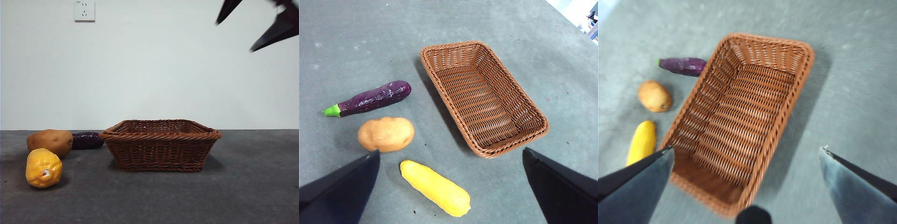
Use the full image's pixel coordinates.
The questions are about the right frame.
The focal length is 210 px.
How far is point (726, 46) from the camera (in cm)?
41.2
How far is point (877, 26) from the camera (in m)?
0.384
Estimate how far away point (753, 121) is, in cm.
38.2
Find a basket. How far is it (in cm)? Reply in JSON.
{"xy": [742, 116], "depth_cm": 39.4}
